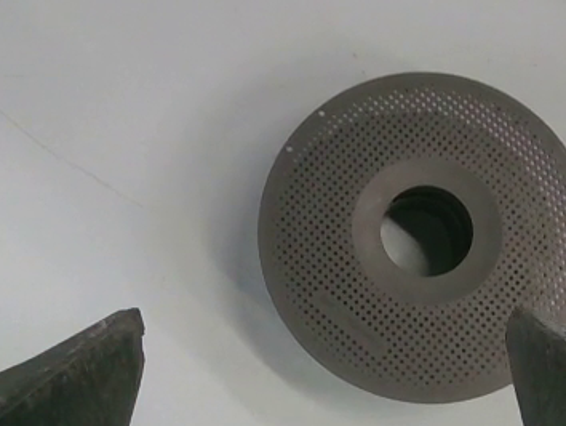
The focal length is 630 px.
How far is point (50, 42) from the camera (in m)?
0.457
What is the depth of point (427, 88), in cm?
38.1
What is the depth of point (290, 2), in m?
0.465
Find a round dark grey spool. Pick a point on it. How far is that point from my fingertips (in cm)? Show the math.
Where the fingertips would meet: at (323, 313), depth ≈ 14.9 cm
Round dark grey spool: at (424, 138), depth ≈ 37.6 cm
Forward = object depth − fingertip depth = 37.6 − 14.9 = 22.7 cm
Right of the fingertips ≈ 5.8 cm
Down from the fingertips ≈ -7.8 cm
Distance = √(forward² + right² + down²) = √(22.7² + 5.8² + (-7.8)²) = 24.7 cm
